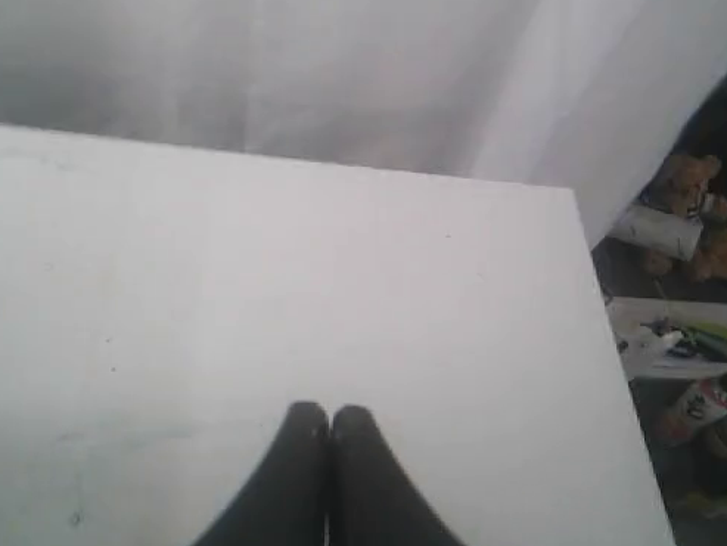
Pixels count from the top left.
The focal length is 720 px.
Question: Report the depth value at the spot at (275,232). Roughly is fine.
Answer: 0.58 m or so.

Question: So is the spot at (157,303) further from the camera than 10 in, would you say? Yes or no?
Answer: Yes.

